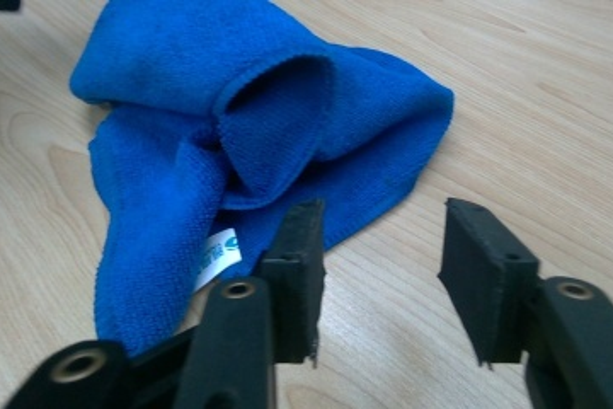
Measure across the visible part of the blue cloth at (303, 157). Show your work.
Real size ≈ 16.9 cm
Edges: (94, 180), (436, 144)
Size in the image = √((436 − 94)² + (180 − 144)²) = 344 px
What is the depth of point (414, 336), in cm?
14.1
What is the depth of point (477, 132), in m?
0.207
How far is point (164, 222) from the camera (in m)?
0.141
